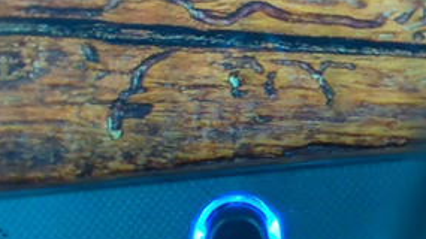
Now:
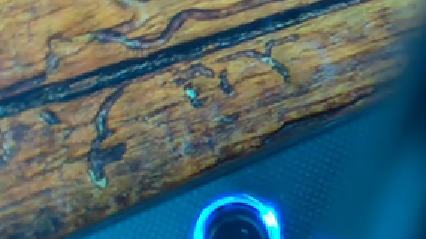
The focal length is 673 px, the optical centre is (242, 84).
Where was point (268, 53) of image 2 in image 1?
[321, 71]
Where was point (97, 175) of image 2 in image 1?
[115, 125]
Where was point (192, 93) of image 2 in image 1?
[235, 82]
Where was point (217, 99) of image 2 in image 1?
[257, 96]
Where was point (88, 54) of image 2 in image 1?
[151, 7]
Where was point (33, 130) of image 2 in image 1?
[69, 59]
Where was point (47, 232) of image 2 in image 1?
[45, 161]
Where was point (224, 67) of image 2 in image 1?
[275, 70]
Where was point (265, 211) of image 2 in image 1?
[272, 219]
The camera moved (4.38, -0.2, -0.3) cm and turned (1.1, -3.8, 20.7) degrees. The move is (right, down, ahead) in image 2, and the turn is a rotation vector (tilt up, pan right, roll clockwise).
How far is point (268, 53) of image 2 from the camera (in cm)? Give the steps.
Match in image 1: (321, 71)
Lens distortion: small
With the camera's turn undone = (321, 71) rotated by (-1.1, 3.8, -20.7) degrees = (358, 48)
Disparity in x = 358 - 268 = 90 px
Pixels from centre = 358 - 242 = 116 px
Depth = (focal length · move right - pixels from centre · move ahead) / disparity = (673 · 4.38 - 116 · (-0.3)) / 90 = (2947.74 - (-34.8)) / 90 = 2982.54 / 90 = 33.1 cm
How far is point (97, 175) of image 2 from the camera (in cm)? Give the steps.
Match in image 1: (115, 125)
Lens distortion: small
With the camera's turn undone = (115, 125) rotated by (-1.1, 3.8, -20.7) degrees = (184, 171)
Disparity in x = 184 - 97 = 87 px
Pixels from centre = 184 - 242 = -58 px
Depth = (focal length · move right - pixels from centre · move ahead) / disparity = (673 · 4.38 - (-58) · (-0.3)) / 87 = (2947.74 - 17.4) / 87 = 2930.34 / 87 = 33.7 cm
